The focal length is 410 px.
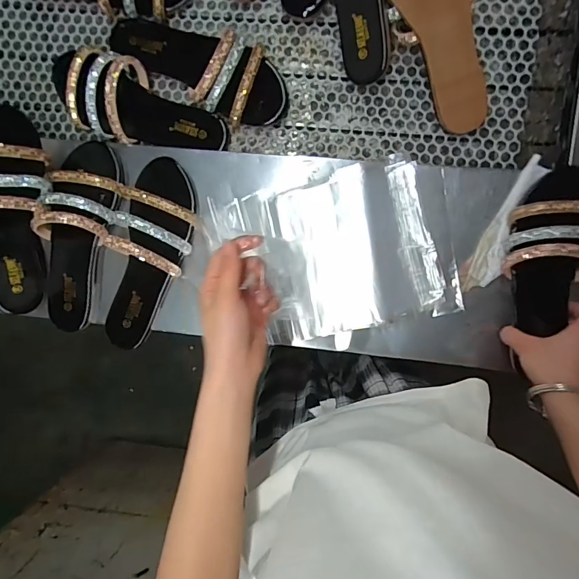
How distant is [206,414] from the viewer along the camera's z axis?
0.342 metres

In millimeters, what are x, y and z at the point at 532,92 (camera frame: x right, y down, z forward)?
(300, -243, 518)

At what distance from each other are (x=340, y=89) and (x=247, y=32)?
144 mm

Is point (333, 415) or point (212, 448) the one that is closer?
point (212, 448)

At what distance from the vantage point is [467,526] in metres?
0.233

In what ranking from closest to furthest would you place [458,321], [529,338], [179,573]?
[179,573]
[529,338]
[458,321]

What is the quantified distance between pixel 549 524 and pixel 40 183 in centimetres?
57.6

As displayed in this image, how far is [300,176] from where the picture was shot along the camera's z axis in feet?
1.717

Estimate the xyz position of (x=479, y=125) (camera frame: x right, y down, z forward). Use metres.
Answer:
(0.235, -0.203, 0.516)

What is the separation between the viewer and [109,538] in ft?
2.942

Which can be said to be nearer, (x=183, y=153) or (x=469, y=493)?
(x=469, y=493)

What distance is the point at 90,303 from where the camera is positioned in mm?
552

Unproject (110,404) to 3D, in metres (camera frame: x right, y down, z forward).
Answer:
(-0.602, 0.385, 1.356)

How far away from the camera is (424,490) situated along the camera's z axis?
27.0 centimetres

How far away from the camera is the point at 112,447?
1.286m

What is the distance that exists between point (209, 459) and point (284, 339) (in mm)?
222

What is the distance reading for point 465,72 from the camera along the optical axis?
1.615 feet

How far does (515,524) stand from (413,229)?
0.353 m

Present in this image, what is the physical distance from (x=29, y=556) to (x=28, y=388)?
2.154ft

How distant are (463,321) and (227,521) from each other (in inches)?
14.28

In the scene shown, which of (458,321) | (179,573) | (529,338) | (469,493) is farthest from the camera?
(458,321)

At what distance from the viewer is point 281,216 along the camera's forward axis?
20.68 inches
